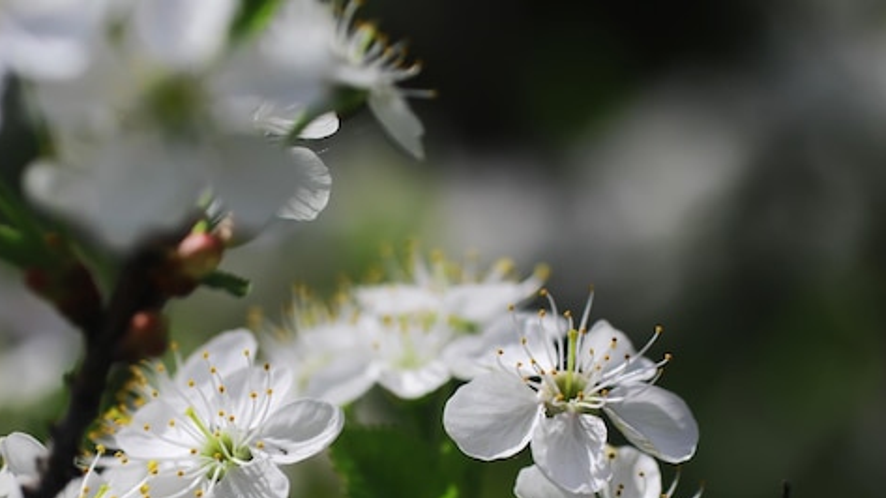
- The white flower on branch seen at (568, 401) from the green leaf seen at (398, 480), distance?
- 2.6 centimetres.
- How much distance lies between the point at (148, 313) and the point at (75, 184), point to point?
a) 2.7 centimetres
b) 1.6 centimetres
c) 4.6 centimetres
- b) 1.6 centimetres
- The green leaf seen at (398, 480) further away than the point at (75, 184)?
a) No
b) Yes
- b) Yes
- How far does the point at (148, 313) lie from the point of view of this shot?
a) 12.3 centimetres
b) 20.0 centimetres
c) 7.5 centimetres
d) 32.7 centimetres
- b) 20.0 centimetres
